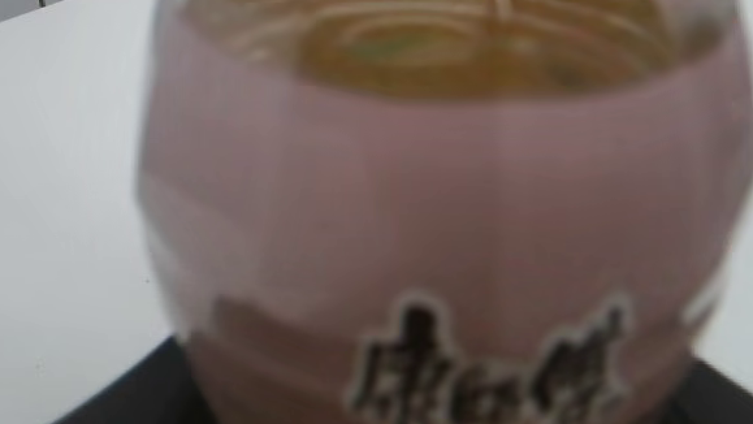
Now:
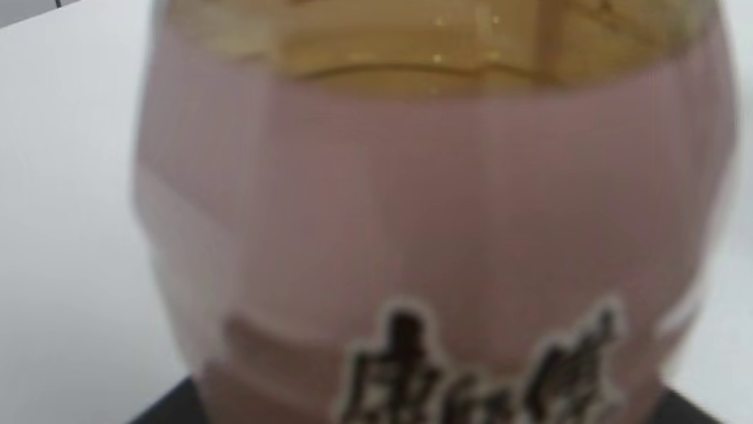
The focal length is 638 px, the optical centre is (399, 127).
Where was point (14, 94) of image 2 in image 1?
[1, 94]
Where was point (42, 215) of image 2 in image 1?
[31, 217]
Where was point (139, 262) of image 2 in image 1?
[131, 263]
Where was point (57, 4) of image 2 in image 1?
[41, 3]
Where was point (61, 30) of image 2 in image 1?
[48, 29]
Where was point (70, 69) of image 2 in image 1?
[57, 68]
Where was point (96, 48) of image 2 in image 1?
[84, 47]
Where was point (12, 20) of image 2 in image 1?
out of view
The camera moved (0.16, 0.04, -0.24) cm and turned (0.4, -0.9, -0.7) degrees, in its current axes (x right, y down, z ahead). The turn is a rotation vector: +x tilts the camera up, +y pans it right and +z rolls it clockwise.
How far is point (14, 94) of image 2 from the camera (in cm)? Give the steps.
Same point in image 1: (1, 94)
Lens distortion: small
Without the rotation = (1, 94) rotated by (-0.4, 0.9, 0.7) degrees = (15, 94)
Shift in x = 15 - 14 = 1 px, too small to triangulate
Depth by eye ≈ 38.2 cm
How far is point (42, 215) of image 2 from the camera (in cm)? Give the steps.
Same point in image 1: (31, 217)
Lens distortion: small
Without the rotation = (31, 217) rotated by (-0.4, 0.9, 0.7) degrees = (43, 216)
Shift in x = 43 - 42 = 1 px, too small to triangulate
Depth by eye ≈ 29.3 cm
